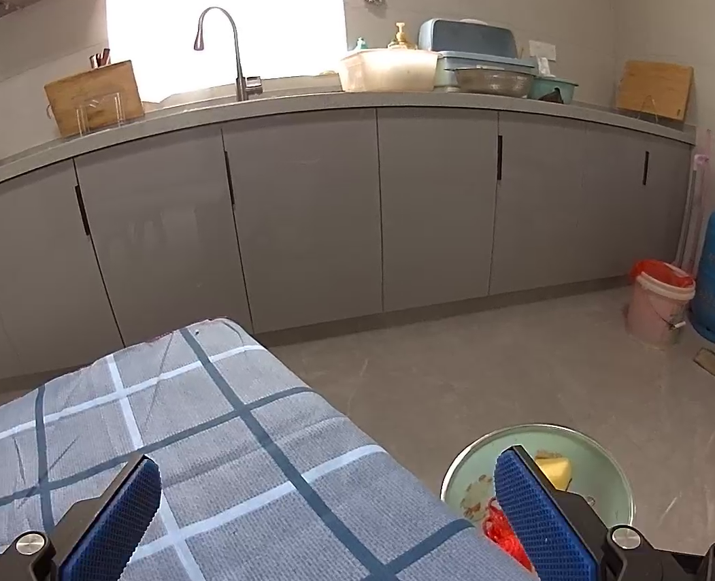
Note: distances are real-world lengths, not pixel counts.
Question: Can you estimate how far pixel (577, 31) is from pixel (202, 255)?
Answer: 84.0 in

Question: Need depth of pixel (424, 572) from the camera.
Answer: 8.8 in

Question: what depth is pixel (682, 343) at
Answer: 50.4 in

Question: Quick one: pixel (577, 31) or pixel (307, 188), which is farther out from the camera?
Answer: Pixel (577, 31)

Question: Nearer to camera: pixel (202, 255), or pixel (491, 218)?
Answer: Pixel (202, 255)

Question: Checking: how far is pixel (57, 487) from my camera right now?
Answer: 10.7 in

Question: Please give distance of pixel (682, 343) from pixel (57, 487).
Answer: 72.9 in

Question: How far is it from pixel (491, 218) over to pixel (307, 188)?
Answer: 24.3 in

